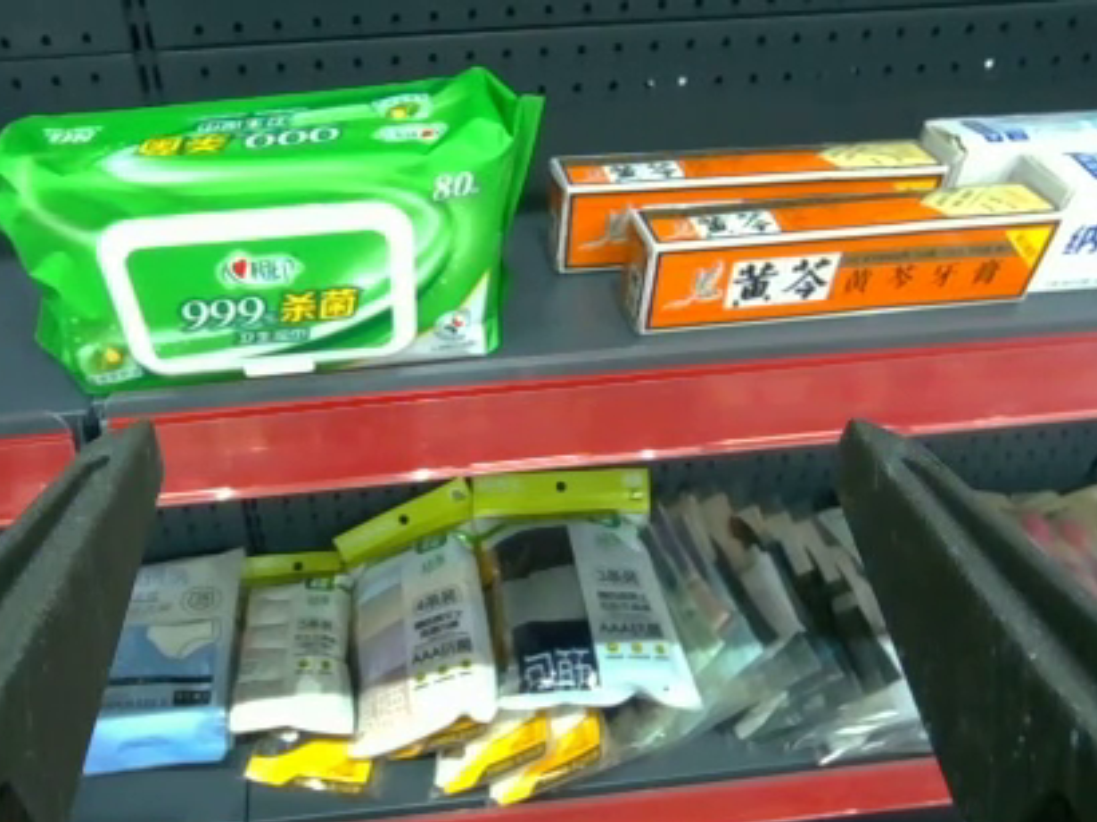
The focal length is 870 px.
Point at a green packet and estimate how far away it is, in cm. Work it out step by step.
Pixel: (258, 236)
Edges: (22, 261), (514, 208)
Apparent size = √((514 - 22)² + (261 - 208)²) = 495 px
True size ≈ 18.8 cm
Distance from the camera = focal length · true size / apparent size = 870 · 18.8 / 495 = 33.0 cm
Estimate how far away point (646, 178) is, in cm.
41.9
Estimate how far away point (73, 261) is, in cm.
32.0
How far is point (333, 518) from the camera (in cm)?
83.8
